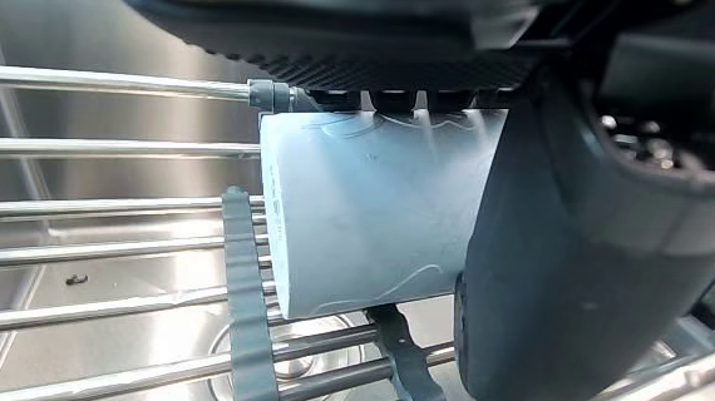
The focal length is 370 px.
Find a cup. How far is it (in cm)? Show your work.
Pixel: (364, 209)
Edges: (383, 117), (389, 303)
Apparent size = √((389 − 383)² + (303 − 117)²) = 186 px
Real size ≈ 5.0 cm
Depth = focal length × real size ÷ apparent size = 370 × 5.0 ÷ 186 = 9.9 cm
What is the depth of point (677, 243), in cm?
4.8
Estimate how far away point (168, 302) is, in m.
0.172
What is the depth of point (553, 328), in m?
0.062
